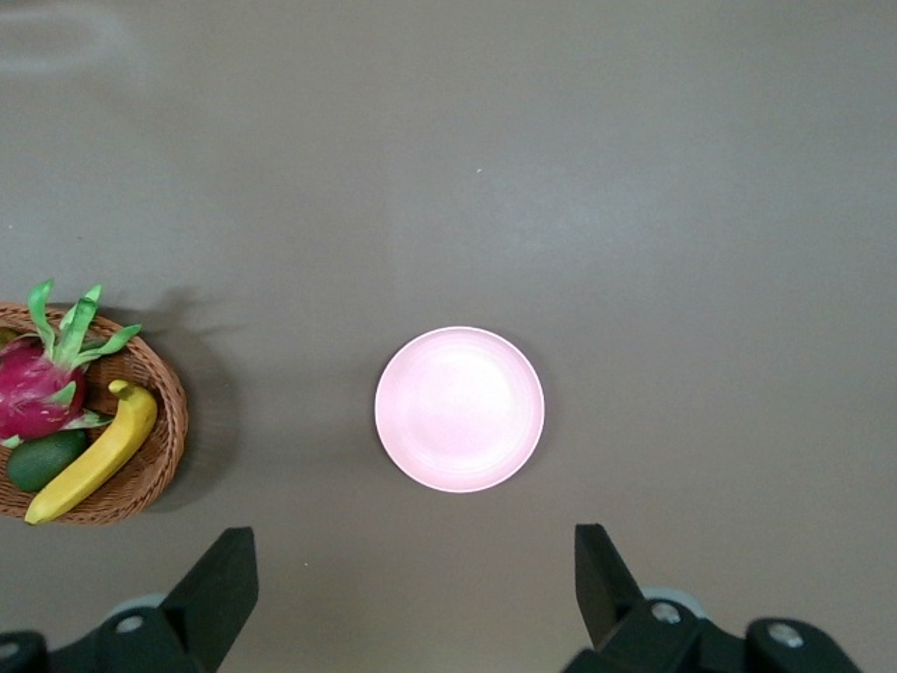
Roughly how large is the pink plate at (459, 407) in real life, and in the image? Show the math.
Real span ≈ 19.5 cm
Opposite edges: (376, 409), (543, 409)
Span in pixels = 543 - 376 = 167 px
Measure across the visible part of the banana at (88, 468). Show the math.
Real span ≈ 17.2 cm
Opposite edges: (57, 517), (142, 388)
Span in pixels = √((142 - 57)² + (517 - 388)²) = 154 px
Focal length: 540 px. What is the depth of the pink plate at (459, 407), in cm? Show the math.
Depth = focal length · real span / span in pixels = 540 · 19.5 / 167 = 63.1 cm
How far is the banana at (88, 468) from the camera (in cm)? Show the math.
Depth = focal length · real span / span in pixels = 540 · 17.2 / 154 = 60.3 cm
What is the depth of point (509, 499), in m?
0.66
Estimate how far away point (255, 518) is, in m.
0.67
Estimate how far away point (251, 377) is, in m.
0.66
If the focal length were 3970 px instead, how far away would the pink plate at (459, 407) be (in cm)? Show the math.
Depth = focal length · real span / span in pixels = 3970 · 19.5 / 167 = 463.6 cm
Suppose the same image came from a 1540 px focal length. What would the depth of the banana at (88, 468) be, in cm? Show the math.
Depth = focal length · real span / span in pixels = 1540 · 17.2 / 154 = 172.0 cm
